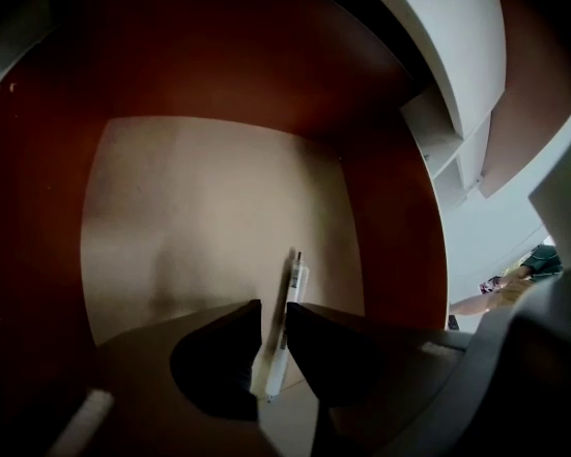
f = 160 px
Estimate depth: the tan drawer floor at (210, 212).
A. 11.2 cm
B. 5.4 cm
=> A. 11.2 cm
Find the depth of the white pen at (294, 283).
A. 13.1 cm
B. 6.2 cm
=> A. 13.1 cm
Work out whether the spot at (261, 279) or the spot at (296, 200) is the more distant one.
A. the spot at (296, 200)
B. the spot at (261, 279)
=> A. the spot at (296, 200)
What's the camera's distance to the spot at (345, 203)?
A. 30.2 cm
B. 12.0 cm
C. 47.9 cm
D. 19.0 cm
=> D. 19.0 cm
